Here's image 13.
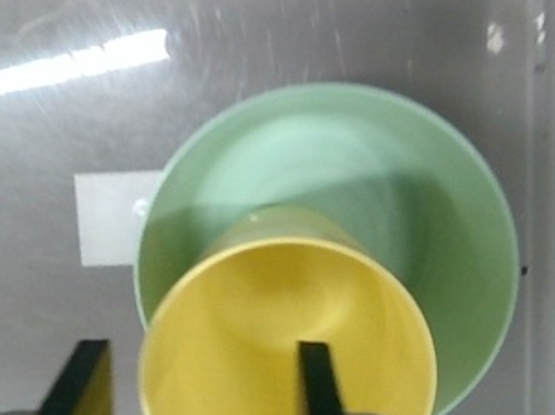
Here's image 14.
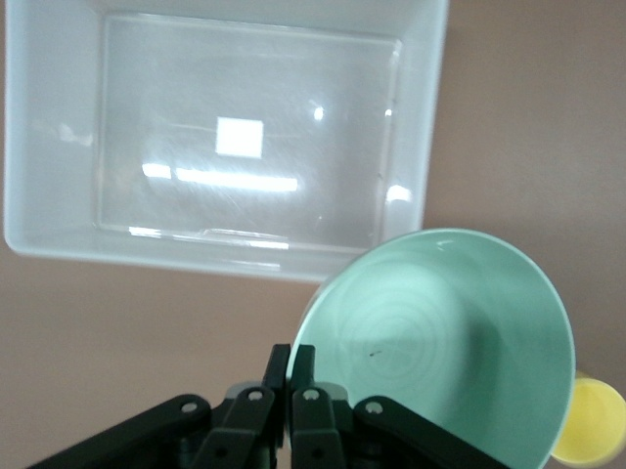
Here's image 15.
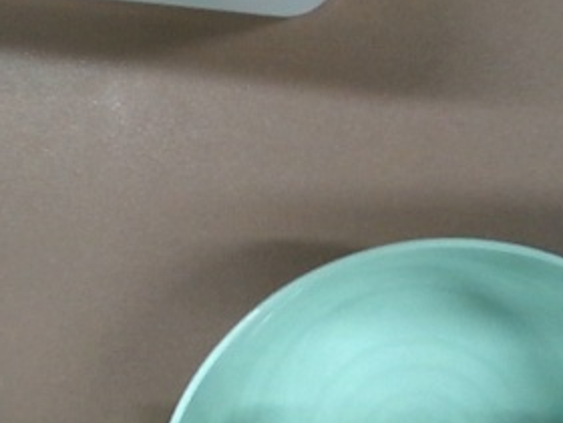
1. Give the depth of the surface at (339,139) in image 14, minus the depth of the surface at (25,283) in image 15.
0.181 meters
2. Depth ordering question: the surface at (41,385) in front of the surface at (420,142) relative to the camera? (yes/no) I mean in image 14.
no
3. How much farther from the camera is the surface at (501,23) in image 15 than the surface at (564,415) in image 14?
0.044 meters
